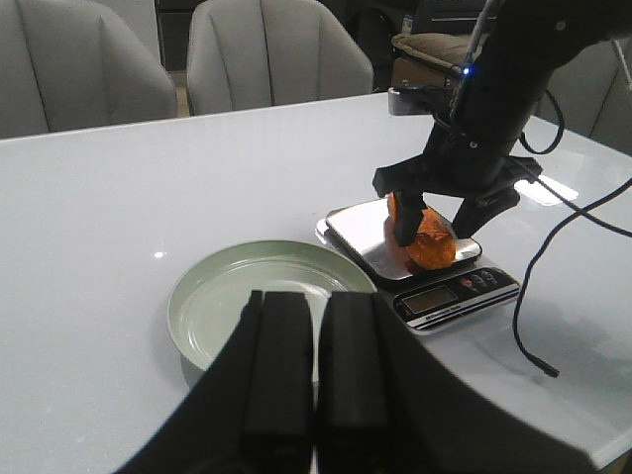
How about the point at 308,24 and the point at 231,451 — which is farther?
the point at 308,24

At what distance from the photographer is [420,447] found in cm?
6.6

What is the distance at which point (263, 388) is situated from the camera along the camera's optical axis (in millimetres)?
80

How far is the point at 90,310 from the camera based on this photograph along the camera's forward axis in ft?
1.561

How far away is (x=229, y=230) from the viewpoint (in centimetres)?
60.3

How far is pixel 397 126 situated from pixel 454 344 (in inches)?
21.88

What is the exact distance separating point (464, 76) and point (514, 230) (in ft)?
1.075

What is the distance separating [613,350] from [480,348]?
0.128 meters

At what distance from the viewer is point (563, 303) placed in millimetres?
523

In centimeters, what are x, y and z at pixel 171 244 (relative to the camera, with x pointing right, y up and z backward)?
(-16.8, -0.9, -57.0)

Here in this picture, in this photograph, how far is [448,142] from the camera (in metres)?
0.396

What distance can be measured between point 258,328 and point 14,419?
373 mm

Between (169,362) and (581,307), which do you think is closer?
(169,362)

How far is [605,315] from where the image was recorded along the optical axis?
512 millimetres

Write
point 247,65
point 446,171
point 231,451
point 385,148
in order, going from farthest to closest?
point 247,65 → point 385,148 → point 446,171 → point 231,451

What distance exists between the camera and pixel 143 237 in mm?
580

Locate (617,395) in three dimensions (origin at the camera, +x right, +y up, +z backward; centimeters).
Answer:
(25.9, -13.6, -42.7)

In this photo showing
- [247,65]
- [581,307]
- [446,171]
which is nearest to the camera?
[446,171]

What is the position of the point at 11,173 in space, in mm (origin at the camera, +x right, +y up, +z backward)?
(-432, 90, -692)

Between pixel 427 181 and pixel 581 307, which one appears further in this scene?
pixel 581 307

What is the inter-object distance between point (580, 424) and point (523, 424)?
15.85 inches

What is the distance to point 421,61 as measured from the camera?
1819 mm

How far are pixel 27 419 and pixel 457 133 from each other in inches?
15.68
